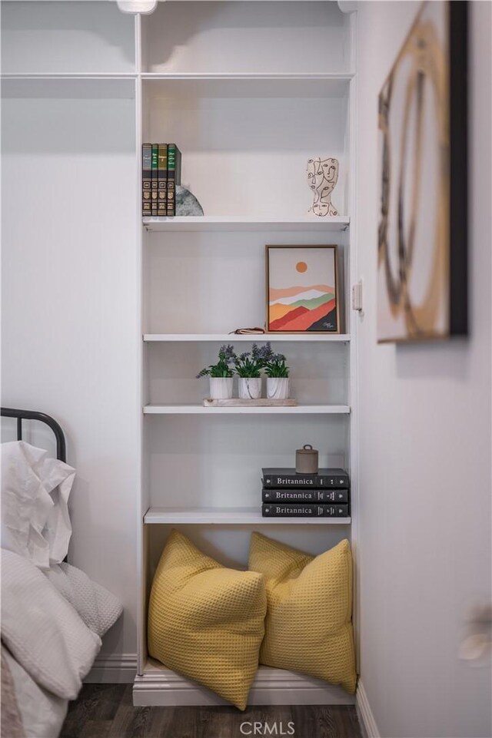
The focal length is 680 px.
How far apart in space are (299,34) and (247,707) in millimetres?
2436

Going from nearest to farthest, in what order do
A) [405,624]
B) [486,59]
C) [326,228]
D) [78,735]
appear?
1. [486,59]
2. [405,624]
3. [78,735]
4. [326,228]

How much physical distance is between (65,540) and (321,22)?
2144 mm

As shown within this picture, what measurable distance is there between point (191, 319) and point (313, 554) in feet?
3.35

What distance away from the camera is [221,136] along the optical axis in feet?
8.52

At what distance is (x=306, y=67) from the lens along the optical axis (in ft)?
8.30

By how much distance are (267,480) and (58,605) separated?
802 mm

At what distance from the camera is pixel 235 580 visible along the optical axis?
223cm

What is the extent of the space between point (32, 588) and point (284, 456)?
1060 mm

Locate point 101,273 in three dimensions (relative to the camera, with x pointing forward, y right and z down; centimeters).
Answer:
(261, -56, -37)

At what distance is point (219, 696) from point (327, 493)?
0.78 meters

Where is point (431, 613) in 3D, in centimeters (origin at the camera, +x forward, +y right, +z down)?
(138, 38, 50)

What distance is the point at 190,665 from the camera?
2.26 m

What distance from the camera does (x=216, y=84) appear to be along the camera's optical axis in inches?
96.8

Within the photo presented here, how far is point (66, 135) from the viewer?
2613 millimetres

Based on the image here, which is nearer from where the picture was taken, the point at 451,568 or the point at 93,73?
the point at 451,568

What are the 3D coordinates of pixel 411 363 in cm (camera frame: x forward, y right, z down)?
(152, 37, -1)

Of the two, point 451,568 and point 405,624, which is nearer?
point 451,568

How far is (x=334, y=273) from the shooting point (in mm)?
2521

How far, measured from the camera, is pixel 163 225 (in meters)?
2.43

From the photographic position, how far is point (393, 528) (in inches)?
68.2

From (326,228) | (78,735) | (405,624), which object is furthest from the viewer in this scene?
(326,228)
